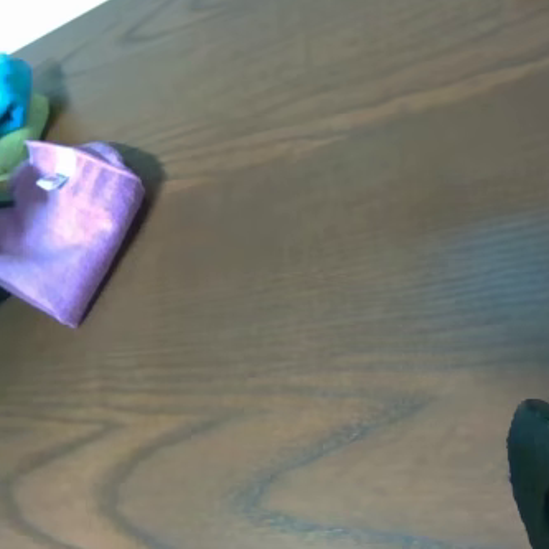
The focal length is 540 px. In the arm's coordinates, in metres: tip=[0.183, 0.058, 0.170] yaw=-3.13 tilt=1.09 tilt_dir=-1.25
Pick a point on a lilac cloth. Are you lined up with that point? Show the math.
Lilac cloth: at (43, 244)
Where the gripper would land if it went straight down: (452, 533)
Gap right in the picture ≈ -0.264 m
Gap up in the picture ≈ 0.211 m
Picture right, in the arm's axes = (cos(yaw), sin(yaw)) = (cos(-3.13), sin(-3.13)) = (-1.000, -0.012)
Picture up, in the arm's axes = (-sin(yaw), cos(yaw)) = (0.012, -1.000)
Move = gap right · picture right + gap up · picture up = -0.264 · (-1.000, -0.012) + 0.211 · (0.012, -1.000) = (0.267, -0.208) m
New position = tip + move = (0.183, 0.058) + (0.267, -0.208) = (0.450, -0.150) m
Length of the move = √(0.267² + (-0.208)²) = 0.338 m
Lined up (within 0.02 m)? 0.338 ≥ 0.02, so no
